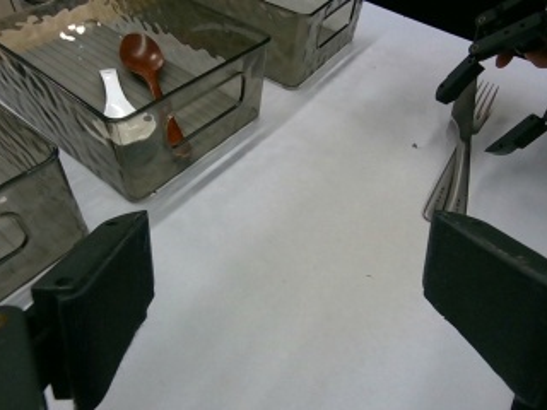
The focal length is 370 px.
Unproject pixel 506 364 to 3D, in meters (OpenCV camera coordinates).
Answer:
(0.046, 0.032, 0.075)

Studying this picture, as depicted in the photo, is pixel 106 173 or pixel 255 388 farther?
pixel 106 173

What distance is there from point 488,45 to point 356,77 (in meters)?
0.137

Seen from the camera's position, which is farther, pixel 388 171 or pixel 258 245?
pixel 388 171

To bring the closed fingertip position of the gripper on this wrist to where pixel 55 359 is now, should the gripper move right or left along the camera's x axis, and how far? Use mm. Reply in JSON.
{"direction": "left", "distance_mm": 44}

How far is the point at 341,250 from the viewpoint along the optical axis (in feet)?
0.868

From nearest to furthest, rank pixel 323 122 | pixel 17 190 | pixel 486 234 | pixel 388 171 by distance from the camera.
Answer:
pixel 486 234 → pixel 17 190 → pixel 388 171 → pixel 323 122

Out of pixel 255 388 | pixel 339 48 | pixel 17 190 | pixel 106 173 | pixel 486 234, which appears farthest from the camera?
pixel 339 48

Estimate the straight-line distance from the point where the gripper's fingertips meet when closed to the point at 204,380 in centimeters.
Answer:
13.0

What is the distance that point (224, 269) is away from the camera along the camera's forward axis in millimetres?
244

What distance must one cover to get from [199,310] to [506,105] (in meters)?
0.394

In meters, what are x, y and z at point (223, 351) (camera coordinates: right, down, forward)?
(-0.029, 0.083, 0.210)

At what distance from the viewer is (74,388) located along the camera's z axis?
0.066 metres

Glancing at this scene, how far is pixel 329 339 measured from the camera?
0.223 m

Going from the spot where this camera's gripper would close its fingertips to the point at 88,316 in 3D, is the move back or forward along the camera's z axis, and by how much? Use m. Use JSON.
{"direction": "back", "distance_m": 0.049}

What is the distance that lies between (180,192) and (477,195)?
0.245m

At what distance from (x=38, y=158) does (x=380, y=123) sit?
0.290 metres

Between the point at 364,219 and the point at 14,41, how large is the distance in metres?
0.384

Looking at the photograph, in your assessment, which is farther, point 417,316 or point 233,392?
point 417,316

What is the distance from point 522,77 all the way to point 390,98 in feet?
0.612

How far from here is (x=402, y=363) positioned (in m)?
0.220

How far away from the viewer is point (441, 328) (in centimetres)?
23.6

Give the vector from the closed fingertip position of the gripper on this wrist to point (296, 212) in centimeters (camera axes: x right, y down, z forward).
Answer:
(1.2, -0.2, 16.7)

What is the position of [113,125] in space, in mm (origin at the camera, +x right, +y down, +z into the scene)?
(-93, -46, 212)

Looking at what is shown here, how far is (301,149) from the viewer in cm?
32.7

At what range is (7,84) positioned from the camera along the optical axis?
0.283 meters

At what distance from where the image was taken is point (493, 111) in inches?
15.73
